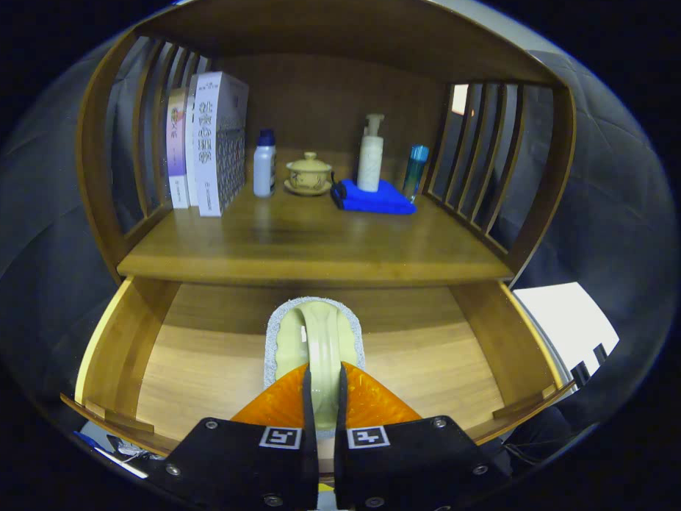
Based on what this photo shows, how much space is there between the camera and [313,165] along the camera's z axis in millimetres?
387

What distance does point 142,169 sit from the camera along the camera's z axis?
216 millimetres

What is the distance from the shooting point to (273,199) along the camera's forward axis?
15.52 inches

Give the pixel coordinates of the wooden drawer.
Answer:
[120,342]

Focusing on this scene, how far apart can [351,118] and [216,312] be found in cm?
48.4

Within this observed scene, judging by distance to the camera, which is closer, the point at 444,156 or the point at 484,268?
the point at 484,268

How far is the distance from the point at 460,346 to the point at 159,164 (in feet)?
1.79

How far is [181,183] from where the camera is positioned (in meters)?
0.30

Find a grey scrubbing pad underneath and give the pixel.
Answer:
[271,345]

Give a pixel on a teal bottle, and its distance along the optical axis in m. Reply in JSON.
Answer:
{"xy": [413, 170], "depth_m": 0.428}

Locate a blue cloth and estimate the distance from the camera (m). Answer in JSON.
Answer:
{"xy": [374, 198], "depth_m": 0.406}

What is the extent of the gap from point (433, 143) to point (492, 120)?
195 millimetres

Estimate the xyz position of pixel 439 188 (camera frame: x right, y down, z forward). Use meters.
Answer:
(0.230, -0.177, 0.503)

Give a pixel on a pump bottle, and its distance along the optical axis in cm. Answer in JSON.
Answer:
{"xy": [370, 155], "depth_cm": 40.9}

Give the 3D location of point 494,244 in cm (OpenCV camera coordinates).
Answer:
(25.2, -2.3, 33.7)

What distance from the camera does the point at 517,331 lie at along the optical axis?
0.24 m

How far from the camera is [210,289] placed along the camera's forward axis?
1.088 ft

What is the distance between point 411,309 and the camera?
14.25 inches

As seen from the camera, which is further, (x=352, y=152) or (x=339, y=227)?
(x=352, y=152)

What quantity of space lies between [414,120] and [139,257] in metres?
0.58

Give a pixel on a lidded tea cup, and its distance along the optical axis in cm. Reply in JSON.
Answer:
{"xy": [309, 173], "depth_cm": 38.2}

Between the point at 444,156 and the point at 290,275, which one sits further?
the point at 444,156

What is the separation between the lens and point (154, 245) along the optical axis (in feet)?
0.78
